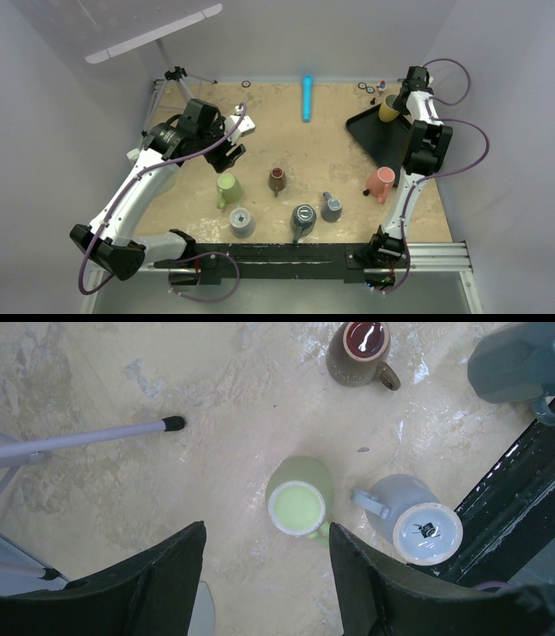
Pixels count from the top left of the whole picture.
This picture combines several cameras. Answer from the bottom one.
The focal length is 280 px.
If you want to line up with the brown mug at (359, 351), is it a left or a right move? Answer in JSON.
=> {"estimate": "right"}
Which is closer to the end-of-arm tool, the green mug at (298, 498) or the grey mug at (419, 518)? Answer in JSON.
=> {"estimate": "green mug"}
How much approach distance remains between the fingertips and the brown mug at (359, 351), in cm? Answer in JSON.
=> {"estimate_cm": 17.9}
